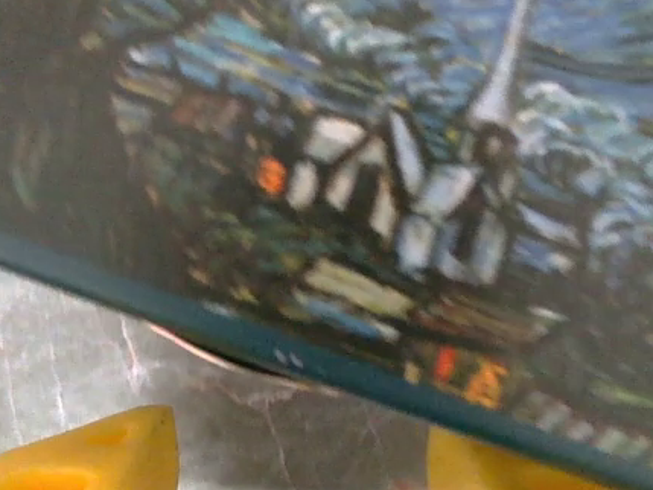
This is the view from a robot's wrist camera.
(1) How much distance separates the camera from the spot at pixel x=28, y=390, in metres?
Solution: 0.122 metres.
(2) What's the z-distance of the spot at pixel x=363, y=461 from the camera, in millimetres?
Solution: 123 millimetres.
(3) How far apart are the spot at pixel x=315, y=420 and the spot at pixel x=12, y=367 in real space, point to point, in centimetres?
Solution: 6.4 centimetres.
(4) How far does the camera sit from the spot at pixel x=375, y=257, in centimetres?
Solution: 4.8 centimetres.
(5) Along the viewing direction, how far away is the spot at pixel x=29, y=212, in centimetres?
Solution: 4.8 centimetres.
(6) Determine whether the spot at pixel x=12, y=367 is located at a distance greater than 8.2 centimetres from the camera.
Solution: Yes.
